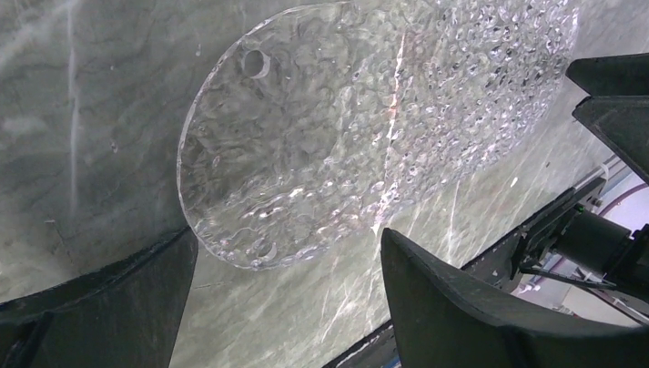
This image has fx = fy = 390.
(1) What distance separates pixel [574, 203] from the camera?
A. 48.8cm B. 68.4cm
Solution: A. 48.8cm
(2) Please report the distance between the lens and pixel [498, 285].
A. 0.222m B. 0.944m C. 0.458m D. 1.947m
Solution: C. 0.458m
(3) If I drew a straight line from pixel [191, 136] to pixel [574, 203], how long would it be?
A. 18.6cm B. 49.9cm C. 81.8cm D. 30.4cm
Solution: B. 49.9cm
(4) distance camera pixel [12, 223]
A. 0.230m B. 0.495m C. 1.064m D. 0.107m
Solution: D. 0.107m
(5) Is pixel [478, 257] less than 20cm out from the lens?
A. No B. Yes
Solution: A. No
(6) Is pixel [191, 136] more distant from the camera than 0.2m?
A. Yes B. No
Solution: B. No
